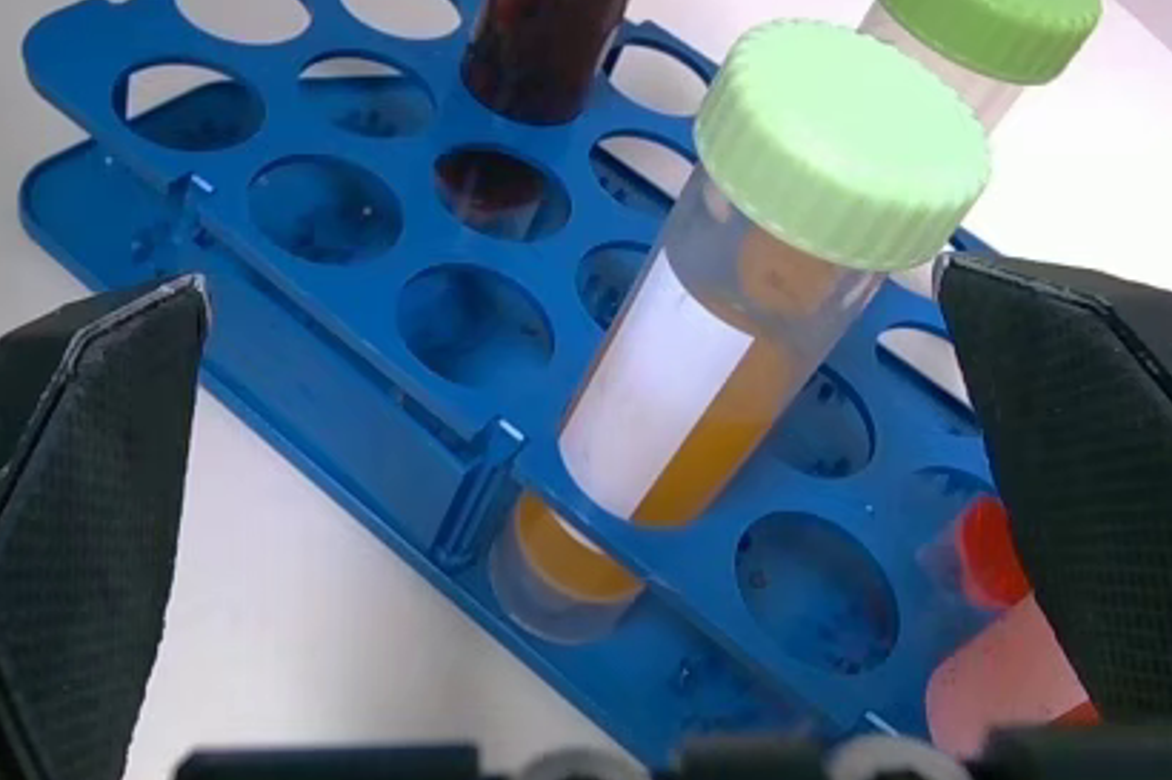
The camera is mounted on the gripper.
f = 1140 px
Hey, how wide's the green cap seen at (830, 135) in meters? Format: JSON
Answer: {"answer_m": 0.031}
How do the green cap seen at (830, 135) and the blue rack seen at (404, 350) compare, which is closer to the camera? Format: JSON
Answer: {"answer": "green cap"}
